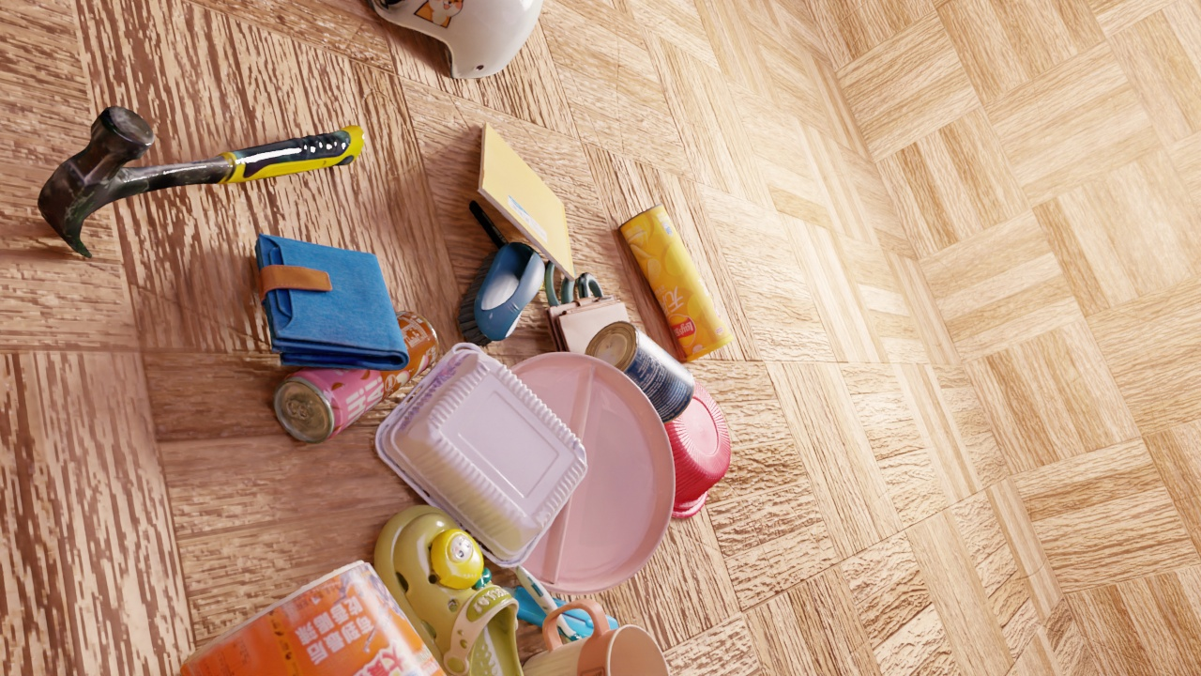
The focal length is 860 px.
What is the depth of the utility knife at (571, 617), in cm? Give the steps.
Edges: (509, 590), (618, 626)
Actual span parallel to the image plane: about 10.6 cm
Span in the image = sqrt((618 - 509)^2 + (626 - 590)^2) = 115 px
Depth = focal length * actual span / span in the image = 860 * 10.6 / 115 = 79.3 cm
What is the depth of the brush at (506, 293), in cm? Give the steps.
Edges: (529, 245), (467, 341)
Actual span parallel to the image plane: about 11.7 cm
Span in the image = sqrt((529 - 467)^2 + (341 - 245)^2) = 114 px
Depth = focal length * actual span / span in the image = 860 * 11.7 / 114 = 88.3 cm
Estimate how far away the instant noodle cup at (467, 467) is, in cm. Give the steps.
Edges: (415, 387), (556, 517)
Actual span parallel to the image plane: about 16.5 cm
Span in the image = sqrt((556 - 415)^2 + (517 - 387)^2) = 192 px
Depth = focal length * actual span / span in the image = 860 * 16.5 / 192 = 73.9 cm
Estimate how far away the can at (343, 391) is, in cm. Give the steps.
Edges: (279, 422), (436, 332)
Actual span parallel to the image plane: about 14.7 cm
Span in the image = sqrt((436 - 279)^2 + (422 - 332)^2) = 181 px
Depth = focal length * actual span / span in the image = 860 * 14.7 / 181 = 69.8 cm
